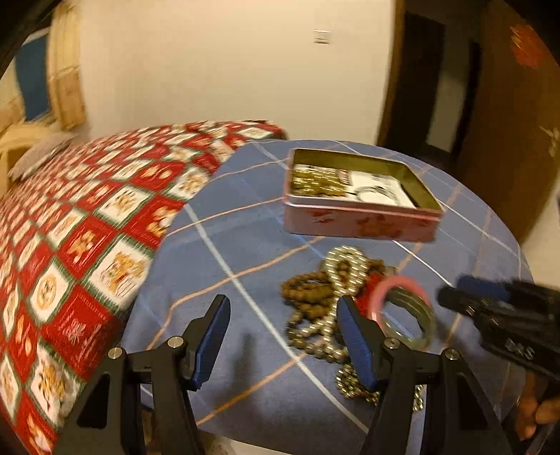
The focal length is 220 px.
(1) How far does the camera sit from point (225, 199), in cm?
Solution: ~28.4 cm
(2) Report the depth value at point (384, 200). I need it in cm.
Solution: ~30.8 cm
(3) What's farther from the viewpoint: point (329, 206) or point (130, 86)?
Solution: point (130, 86)
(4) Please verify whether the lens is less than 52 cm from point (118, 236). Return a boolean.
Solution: true
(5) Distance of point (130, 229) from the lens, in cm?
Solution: ~24.9 cm
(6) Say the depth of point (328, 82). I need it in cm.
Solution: ~117.8 cm
